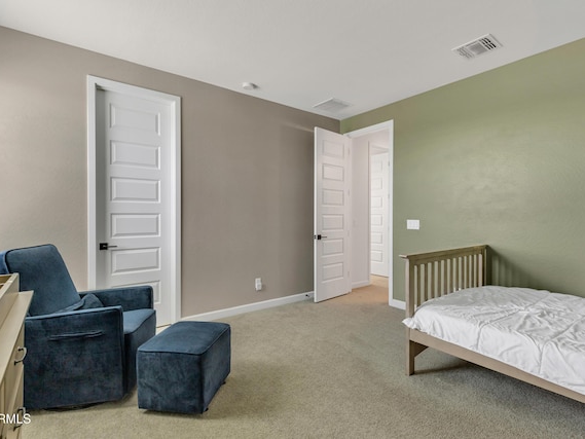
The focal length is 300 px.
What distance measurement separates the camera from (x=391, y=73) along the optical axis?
10.4 ft

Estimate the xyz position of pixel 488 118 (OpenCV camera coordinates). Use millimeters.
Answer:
(2012, -1034, 3147)

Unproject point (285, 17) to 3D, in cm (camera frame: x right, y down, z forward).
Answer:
(-6, -151, 226)

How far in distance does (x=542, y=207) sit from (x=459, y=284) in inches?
39.6

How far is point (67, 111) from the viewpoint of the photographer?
8.53ft

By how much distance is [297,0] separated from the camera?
2.08 m

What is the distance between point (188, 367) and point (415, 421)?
1.34m

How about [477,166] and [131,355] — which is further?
[477,166]

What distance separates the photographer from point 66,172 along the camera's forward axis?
259 centimetres

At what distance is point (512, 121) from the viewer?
2986mm

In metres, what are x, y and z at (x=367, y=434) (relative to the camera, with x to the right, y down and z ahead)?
(0.40, 1.16, 1.64)

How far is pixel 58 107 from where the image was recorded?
2559 mm

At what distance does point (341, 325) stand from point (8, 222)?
3133 mm

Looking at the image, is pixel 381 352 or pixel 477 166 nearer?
pixel 381 352

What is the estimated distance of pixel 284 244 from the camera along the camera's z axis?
4065 mm

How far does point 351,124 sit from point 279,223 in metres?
1.91

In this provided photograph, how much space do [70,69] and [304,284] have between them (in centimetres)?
351

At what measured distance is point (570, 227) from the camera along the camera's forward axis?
2650 mm

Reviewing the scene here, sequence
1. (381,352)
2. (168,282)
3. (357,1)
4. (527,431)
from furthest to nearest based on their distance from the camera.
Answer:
(168,282) → (381,352) → (357,1) → (527,431)

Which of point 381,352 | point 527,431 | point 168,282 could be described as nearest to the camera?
point 527,431

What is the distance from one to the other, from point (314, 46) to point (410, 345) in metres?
2.58

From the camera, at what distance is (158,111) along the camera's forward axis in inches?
123

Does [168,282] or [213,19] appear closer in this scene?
[213,19]
